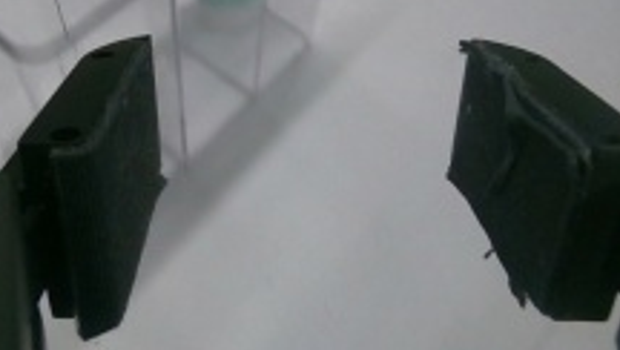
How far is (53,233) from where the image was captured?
8.2 cm

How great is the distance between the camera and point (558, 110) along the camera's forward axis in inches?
3.51

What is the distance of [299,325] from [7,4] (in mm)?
140

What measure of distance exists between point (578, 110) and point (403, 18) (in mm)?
207

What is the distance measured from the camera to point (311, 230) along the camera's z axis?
229mm

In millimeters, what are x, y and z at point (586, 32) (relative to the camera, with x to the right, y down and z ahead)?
(129, -67, 296)

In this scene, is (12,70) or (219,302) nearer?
(12,70)

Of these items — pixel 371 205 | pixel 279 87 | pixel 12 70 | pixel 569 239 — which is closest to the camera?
pixel 569 239

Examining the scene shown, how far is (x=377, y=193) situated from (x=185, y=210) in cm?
7.3

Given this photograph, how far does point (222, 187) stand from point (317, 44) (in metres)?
0.083

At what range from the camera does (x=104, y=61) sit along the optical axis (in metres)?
0.101

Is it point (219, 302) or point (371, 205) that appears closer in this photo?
point (219, 302)

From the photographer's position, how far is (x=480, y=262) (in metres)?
0.231

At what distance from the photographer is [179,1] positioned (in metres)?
0.166

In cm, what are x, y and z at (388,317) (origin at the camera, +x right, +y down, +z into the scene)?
(2.6, 4.8, 21.7)

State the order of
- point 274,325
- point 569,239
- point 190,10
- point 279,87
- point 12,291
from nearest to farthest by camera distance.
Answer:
point 12,291 → point 569,239 → point 190,10 → point 274,325 → point 279,87

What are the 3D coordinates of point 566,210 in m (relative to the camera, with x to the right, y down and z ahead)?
(0.034, 0.005, 0.086)

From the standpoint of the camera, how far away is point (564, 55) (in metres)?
0.287

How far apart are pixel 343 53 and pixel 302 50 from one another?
0.059 ft

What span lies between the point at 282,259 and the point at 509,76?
0.136 metres

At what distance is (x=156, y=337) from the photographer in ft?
0.667

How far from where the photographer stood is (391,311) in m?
0.218

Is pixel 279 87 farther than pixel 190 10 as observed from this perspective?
Yes
